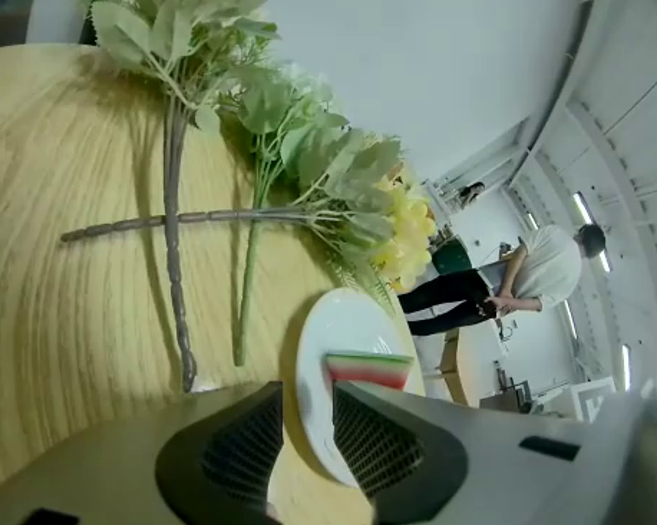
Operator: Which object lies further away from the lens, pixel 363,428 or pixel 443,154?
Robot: Pixel 443,154
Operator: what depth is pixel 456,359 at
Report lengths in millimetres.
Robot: 1193 millimetres
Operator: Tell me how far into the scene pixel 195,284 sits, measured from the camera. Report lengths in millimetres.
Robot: 98 millimetres
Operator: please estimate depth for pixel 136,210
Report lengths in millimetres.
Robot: 89 millimetres
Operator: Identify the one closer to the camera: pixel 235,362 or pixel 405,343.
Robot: Pixel 235,362
